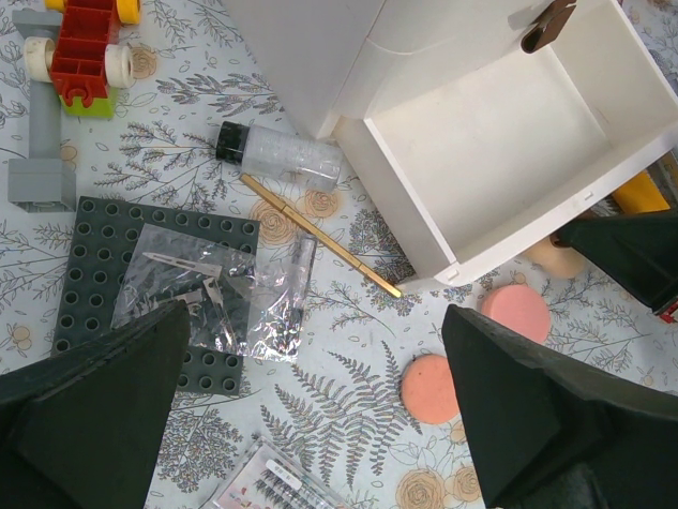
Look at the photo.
Is the separation between point (563, 209) and the camera under 700 mm?
A) Yes
B) No
A
Is the separation between point (93, 72) and the camera under 100 mm?
A) Yes
B) No
B
Is the separation between point (90, 40) and the camera under 400 mm?
A) Yes
B) No
A
Is the separation between point (472, 21) and the camera under 120 mm?
A) Yes
B) No
B
Is the separation between point (241, 230) and the camera under 710 mm?
A) No
B) Yes
B
Is the separation between point (342, 430) and the camera under 560 mm?
A) No
B) Yes
B
